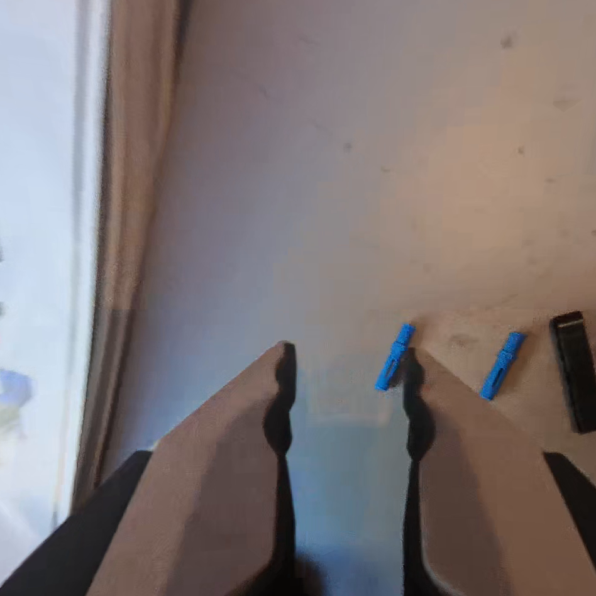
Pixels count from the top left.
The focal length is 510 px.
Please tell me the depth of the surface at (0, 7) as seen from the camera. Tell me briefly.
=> Along the camera's viewing axis, the surface at (0, 7) is 16.6 cm out.
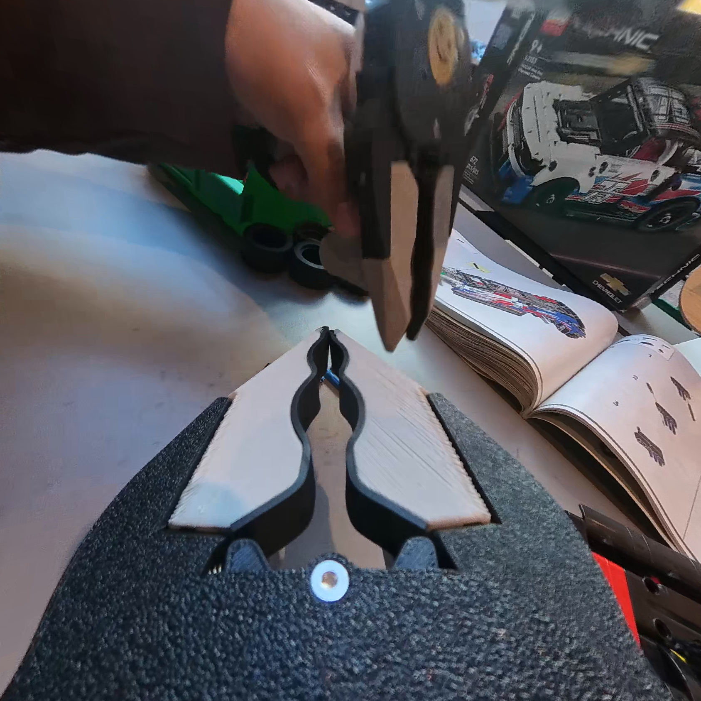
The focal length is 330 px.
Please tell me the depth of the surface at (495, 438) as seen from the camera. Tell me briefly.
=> Along the camera's viewing axis, the surface at (495, 438) is 24.5 cm out.
